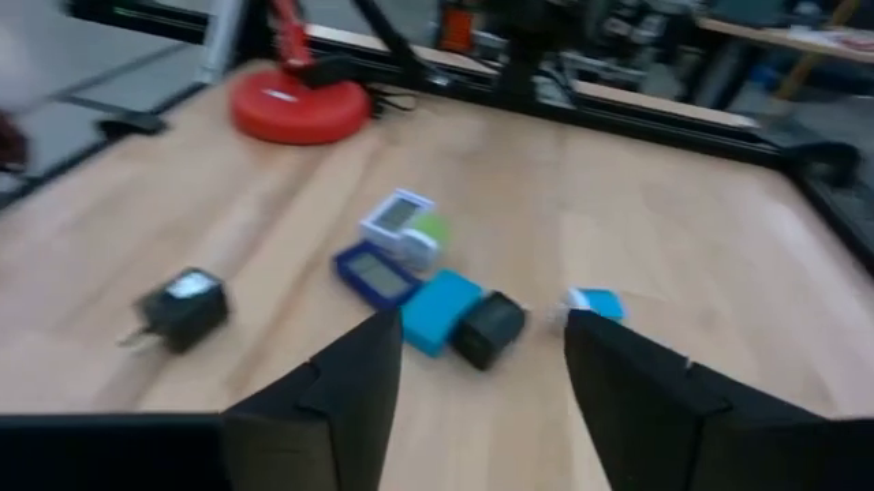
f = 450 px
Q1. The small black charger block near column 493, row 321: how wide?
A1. approx. 3.1cm

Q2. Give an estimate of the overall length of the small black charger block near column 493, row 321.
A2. approx. 4.7cm

